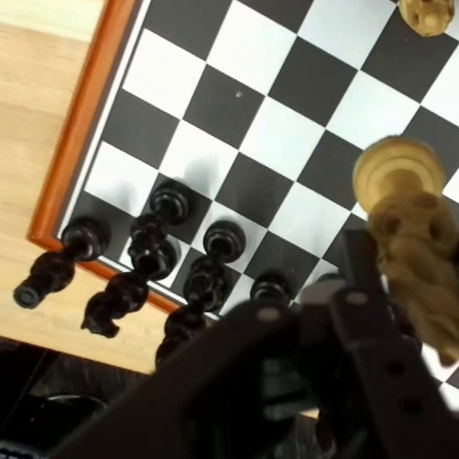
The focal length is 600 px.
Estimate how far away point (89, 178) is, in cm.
39.6
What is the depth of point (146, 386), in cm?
9.8
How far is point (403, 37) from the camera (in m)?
0.32
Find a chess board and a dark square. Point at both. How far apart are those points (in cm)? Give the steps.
Chess board: pixel (260, 67), depth ≈ 34.0 cm
Dark square: pixel (315, 77), depth ≈ 33.6 cm
Gap in the image plane ≈ 3.2 cm
Depth gap = 34.0 - 33.6 = 0.4 cm
Straight-line distance = √(gap in the image plane² + depth gap²) = √(3.2² + 0.4²) = 3.2 cm
